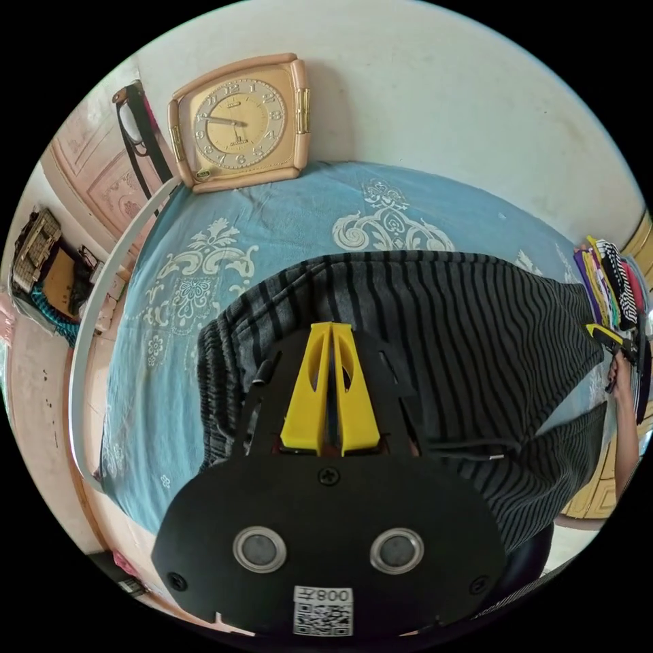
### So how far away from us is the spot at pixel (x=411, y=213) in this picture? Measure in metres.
0.398

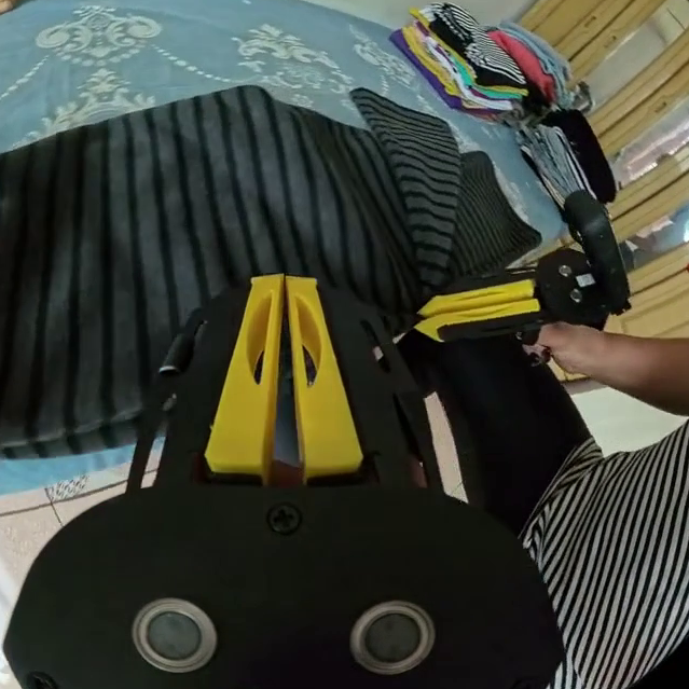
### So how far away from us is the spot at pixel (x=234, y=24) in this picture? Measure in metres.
0.425

